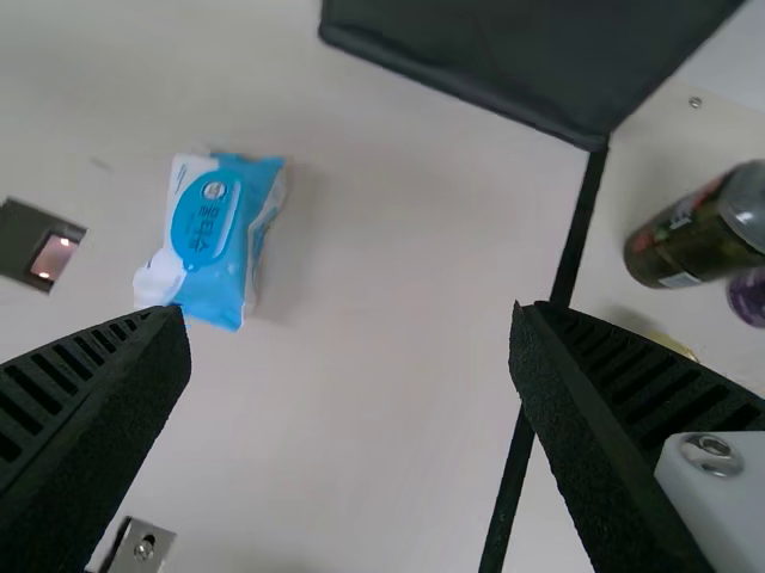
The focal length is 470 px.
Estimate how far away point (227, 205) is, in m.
0.339
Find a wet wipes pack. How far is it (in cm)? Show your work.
Position in the image: (224, 197)
Edge pixels: (188, 315), (232, 155)
Span in the image = √((232 − 188)² + (315 − 155)²) = 166 px
Real span ≈ 12.8 cm
Depth = focal length × real span ÷ span in the image = 470 × 12.8 ÷ 166 = 36.2 cm
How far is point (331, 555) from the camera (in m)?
0.348
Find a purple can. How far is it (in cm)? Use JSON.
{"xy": [747, 287], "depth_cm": 42.4}
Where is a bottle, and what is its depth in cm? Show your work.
Position in the image: (708, 238)
Edge pixels: (689, 194), (715, 279)
Span in the image = √((715 − 689)² + (279 − 194)²) = 89 px
Real span ≈ 7.0 cm
Depth = focal length × real span ÷ span in the image = 470 × 7.0 ÷ 89 = 37.0 cm
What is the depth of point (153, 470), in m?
0.347
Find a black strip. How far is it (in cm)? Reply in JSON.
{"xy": [497, 537], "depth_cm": 36.6}
